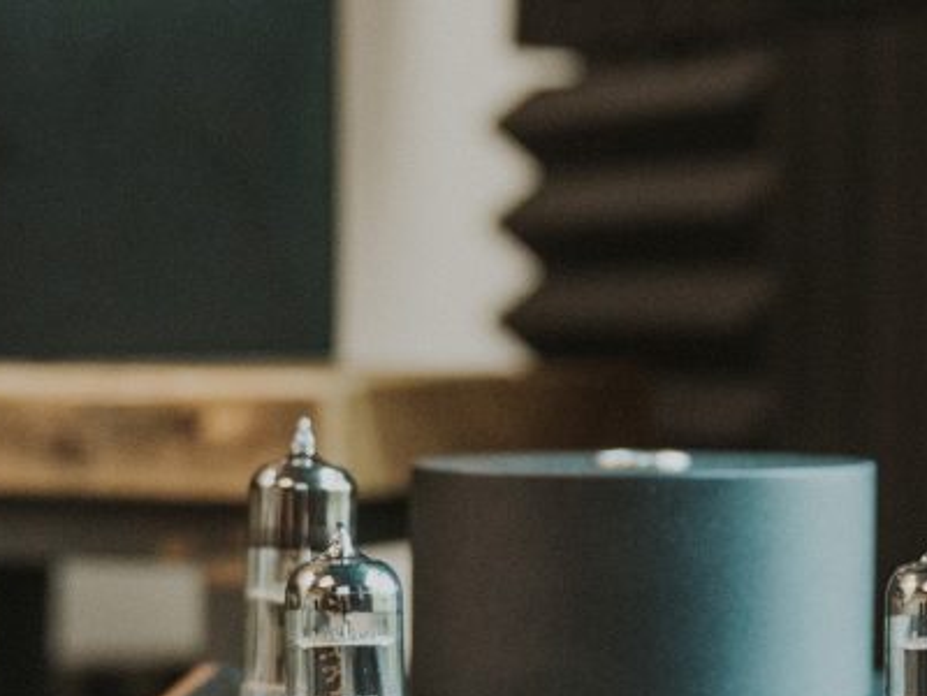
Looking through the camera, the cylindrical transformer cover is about 32 inches away.
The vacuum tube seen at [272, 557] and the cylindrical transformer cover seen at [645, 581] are 4 inches apart.
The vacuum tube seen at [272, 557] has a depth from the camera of 34 inches.
